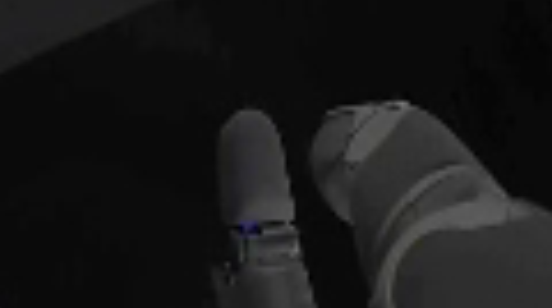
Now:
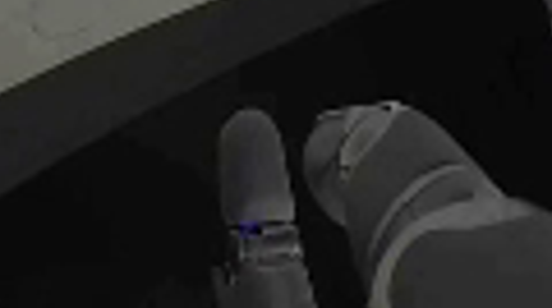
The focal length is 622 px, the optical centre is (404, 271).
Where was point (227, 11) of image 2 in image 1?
out of view
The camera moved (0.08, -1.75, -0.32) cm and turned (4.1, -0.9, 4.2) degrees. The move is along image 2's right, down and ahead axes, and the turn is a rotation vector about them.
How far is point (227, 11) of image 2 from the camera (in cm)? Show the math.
In image 1: out of view, so can't triangulate
Depth ≈ 40.9 cm
